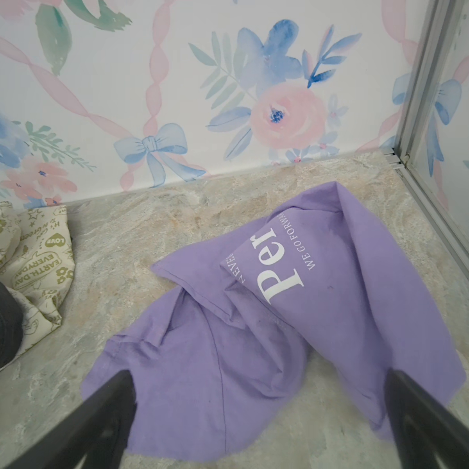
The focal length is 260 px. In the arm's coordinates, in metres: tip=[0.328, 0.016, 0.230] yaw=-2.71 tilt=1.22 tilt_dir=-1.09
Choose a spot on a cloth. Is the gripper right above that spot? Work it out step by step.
Cloth: at (262, 316)
Going straight down, the gripper lands at: (289, 453)
Error right in the image ≈ -0.021 m
Error up in the image ≈ 0.117 m
Image right, in the arm's axes = (cos(yaw), sin(yaw)) = (cos(-2.71), sin(-2.71)) = (-0.908, -0.418)
Image up, in the arm's axes = (-sin(yaw), cos(yaw)) = (0.418, -0.908)
Move = error right × image right + error up × image up = -0.021 × (-0.908, -0.418) + 0.117 × (0.418, -0.908) = (0.068, -0.097) m
Target = tip + move = (0.328, 0.016) + (0.068, -0.097) = (0.396, -0.081) m
Length of the move = √(0.068² + (-0.097)²) = 0.118 m
Lined up (within 0.02 m)? 0.118 ≥ 0.02, so no
